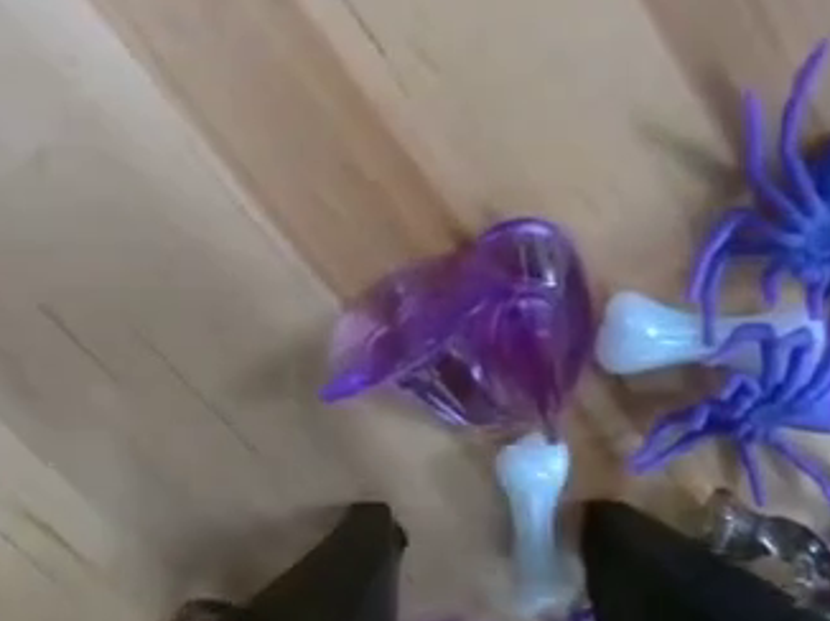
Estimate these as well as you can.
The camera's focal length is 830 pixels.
Prompt: In the end effector's frame, what displacement reaches the small white bone seen at column 530, row 461, in meters? Digits only. Count left and down and forward as positive.
Response: -0.002, -0.013, -0.005

